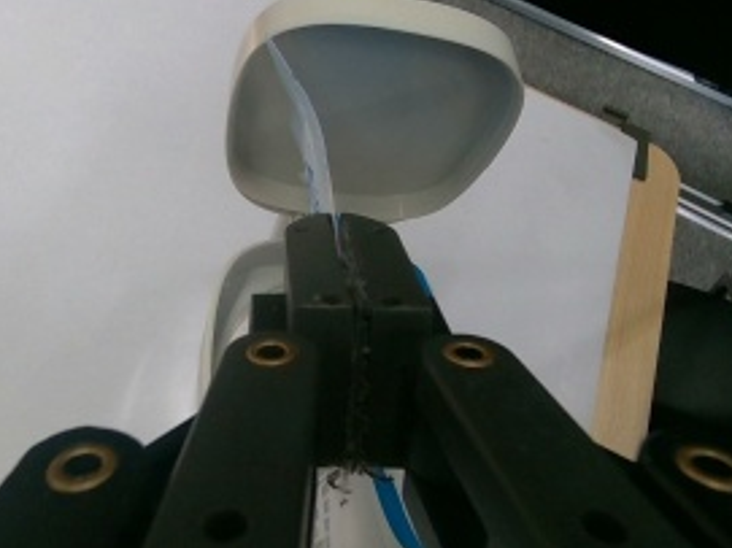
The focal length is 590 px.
Could you tell me how far apart the spot at pixel (276,106) and the spot at pixel (468,130) really are? (in millimeters) Tell me briefly.
=> They're about 54 mm apart.
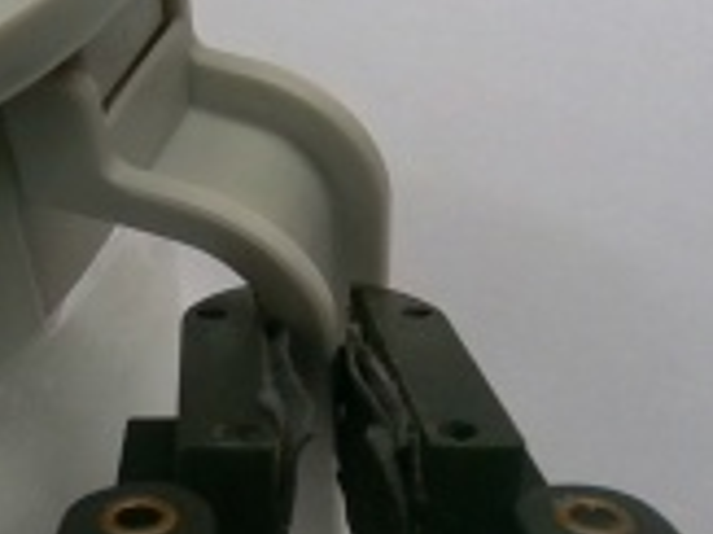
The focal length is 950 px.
Could you tell me how far apart the spot at pixel (583,15) and the spot at pixel (548,107) really are? (in millimeters) Tell me briefly.
=> They're about 41 mm apart.
